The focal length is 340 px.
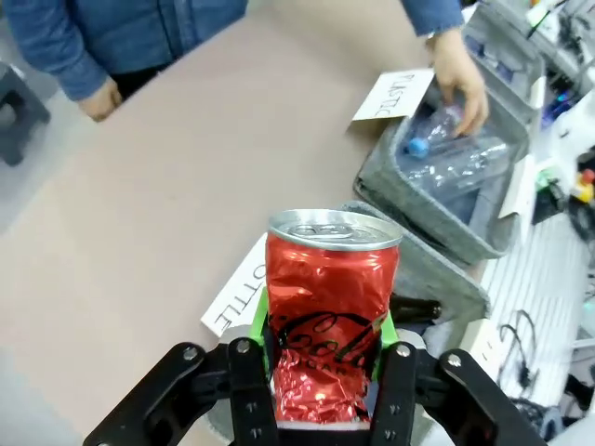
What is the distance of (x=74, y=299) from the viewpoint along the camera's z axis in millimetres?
352

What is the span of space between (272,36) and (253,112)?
0.186m

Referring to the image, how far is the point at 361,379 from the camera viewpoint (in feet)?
0.396

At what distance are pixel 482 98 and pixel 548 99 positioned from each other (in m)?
1.725

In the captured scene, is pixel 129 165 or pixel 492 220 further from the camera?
pixel 492 220

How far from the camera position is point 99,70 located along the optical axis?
43.7cm

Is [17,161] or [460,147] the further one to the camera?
[17,161]

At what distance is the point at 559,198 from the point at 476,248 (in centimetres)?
51.3

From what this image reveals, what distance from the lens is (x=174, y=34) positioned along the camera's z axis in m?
0.486

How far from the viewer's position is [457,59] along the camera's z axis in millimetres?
416

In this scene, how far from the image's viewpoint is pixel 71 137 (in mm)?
1335

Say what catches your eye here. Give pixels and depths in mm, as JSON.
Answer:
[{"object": "red can", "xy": [331, 307], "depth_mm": 118}, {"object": "brown tabletop", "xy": [177, 186], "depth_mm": 424}]

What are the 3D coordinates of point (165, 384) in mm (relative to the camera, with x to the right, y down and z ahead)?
(-39, 47, 88)

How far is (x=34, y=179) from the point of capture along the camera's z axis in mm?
1260

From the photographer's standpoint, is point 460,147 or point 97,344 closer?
point 97,344

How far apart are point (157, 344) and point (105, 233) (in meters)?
0.155

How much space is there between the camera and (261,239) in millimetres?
405

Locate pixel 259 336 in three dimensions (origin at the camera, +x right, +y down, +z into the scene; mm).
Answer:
(-14, 39, 117)
